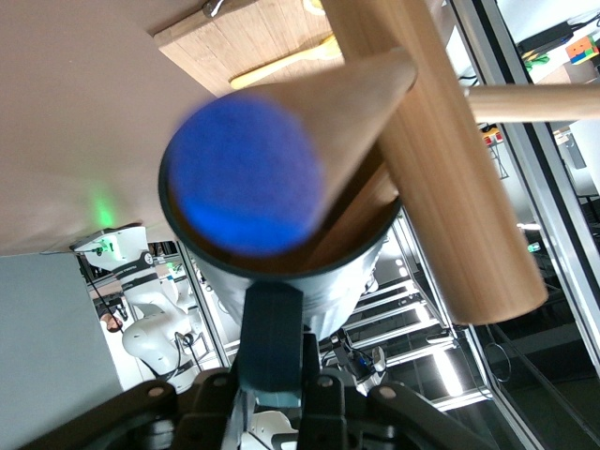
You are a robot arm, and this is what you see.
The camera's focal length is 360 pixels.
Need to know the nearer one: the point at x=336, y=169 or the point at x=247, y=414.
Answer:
The point at x=336, y=169 sits closer.
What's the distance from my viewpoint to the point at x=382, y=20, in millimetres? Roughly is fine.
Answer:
Somewhere near 87 mm.
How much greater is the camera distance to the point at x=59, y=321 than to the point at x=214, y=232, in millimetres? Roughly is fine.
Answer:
Something like 1571 mm.
